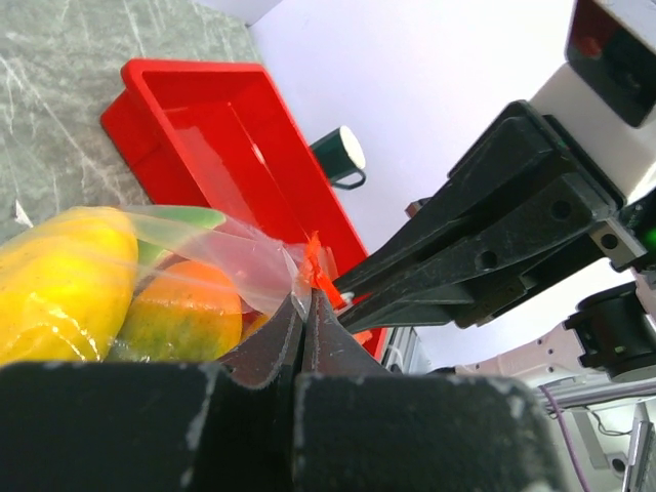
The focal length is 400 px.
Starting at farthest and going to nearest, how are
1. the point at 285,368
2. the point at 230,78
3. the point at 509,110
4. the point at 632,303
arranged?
1. the point at 230,78
2. the point at 632,303
3. the point at 509,110
4. the point at 285,368

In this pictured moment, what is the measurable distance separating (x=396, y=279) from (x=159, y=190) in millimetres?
306

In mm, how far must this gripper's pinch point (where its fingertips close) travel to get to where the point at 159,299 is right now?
75

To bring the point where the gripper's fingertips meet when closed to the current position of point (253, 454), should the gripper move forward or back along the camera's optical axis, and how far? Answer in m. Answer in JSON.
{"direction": "back", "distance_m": 0.094}

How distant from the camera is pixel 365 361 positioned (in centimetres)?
8.2

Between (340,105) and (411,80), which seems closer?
(411,80)

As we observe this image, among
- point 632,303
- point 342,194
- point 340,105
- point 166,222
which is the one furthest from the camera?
point 342,194

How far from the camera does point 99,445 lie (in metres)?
0.03

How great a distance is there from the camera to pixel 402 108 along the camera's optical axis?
0.80 m

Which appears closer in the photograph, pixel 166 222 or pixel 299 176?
pixel 166 222

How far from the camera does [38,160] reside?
1.074ft

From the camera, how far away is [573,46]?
0.481 ft

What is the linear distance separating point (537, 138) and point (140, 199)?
1.209ft

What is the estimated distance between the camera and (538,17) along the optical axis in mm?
686

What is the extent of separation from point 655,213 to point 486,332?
0.74m

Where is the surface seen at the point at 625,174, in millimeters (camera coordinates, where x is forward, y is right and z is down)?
(150, 113, -28)

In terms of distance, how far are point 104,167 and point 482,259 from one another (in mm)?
360

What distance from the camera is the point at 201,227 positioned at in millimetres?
229

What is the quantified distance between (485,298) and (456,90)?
677 millimetres

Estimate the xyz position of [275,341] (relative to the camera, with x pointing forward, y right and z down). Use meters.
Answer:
(0.092, -0.012, 0.021)

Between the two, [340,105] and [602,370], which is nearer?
[602,370]

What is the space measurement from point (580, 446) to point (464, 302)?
94.2cm

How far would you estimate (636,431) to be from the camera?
70.8 cm

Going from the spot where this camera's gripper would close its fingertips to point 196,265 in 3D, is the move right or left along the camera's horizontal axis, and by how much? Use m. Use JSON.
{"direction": "left", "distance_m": 0.059}

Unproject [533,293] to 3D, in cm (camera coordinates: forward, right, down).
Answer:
(19.3, 10.0, 2.2)

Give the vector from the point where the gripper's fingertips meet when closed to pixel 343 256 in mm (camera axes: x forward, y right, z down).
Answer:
(519, 35, -4)

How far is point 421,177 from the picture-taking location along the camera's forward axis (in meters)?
0.83
